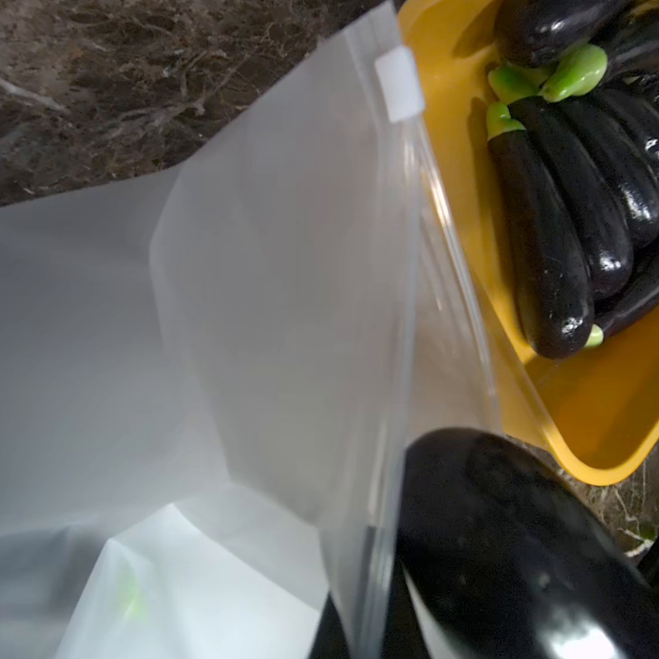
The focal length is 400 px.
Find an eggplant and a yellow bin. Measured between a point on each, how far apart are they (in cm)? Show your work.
Eggplant: pixel (549, 264), depth ~ 24.2 cm
Yellow bin: pixel (592, 406), depth ~ 25.7 cm
Difference in the image plane ~ 9.2 cm
Depth difference = 25.7 - 24.2 = 1.5 cm
Total distance = sqrt(difference in the image plane**2 + depth difference**2) = sqrt(9.2**2 + 1.5**2) = 9.3 cm
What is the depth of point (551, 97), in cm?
24.3
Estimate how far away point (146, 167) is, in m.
0.186
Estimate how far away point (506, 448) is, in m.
0.080
